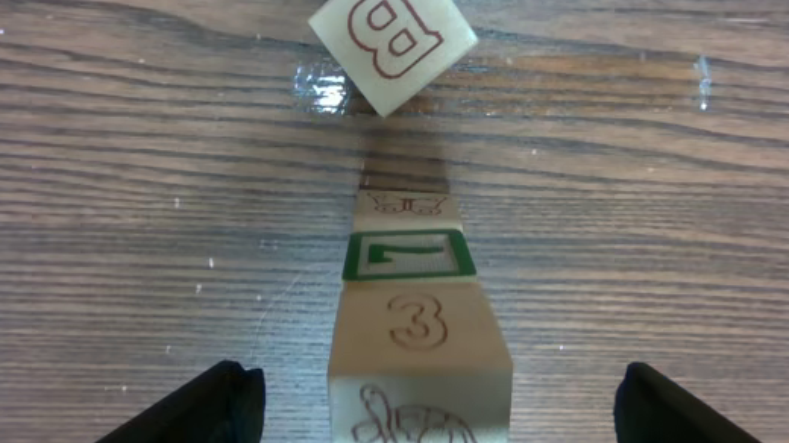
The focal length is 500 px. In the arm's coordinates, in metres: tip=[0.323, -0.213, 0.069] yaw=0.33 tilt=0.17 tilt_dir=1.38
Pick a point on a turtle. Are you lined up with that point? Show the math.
Turtle: at (428, 440)
Spot straight below the gripper: (417, 390)
Error right in the image ≈ 0.001 m
Error up in the image ≈ 0.000 m
Image right, in the arm's axes = (cos(yaw), sin(yaw)) = (cos(0.33), sin(0.33)) = (0.946, 0.324)
Image up, in the arm's axes = (-sin(yaw), cos(yaw)) = (-0.324, 0.946)
Move = error right × image right + error up × image up = 0.001 × (0.946, 0.324) + 0.000 × (-0.324, 0.946) = (0.001, 0.000) m
New position = tip + move = (0.323, -0.213) + (0.001, 0.000) = (0.324, -0.213) m
Length of the move = √(0.001² + 0.000²) = 0.001 m
Lined up (within 0.02 m)? 0.001 < 0.02, so yes
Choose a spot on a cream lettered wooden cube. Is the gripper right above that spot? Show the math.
Cream lettered wooden cube: at (392, 28)
Spot straight below the gripper: (417, 390)
Error right in the image ≈ -0.003 m
Error up in the image ≈ 0.068 m
Image right, in the arm's axes = (cos(yaw), sin(yaw)) = (cos(0.33), sin(0.33)) = (0.946, 0.324)
Image up, in the arm's axes = (-sin(yaw), cos(yaw)) = (-0.324, 0.946)
Move = error right × image right + error up × image up = -0.003 × (0.946, 0.324) + 0.068 × (-0.324, 0.946) = (-0.025, 0.063) m
New position = tip + move = (0.323, -0.213) + (-0.025, 0.063) = (0.298, -0.150) m
Length of the move = √((-0.025)² + 0.063²) = 0.068 m
Lined up (within 0.02 m)? 0.068 ≥ 0.02, so no
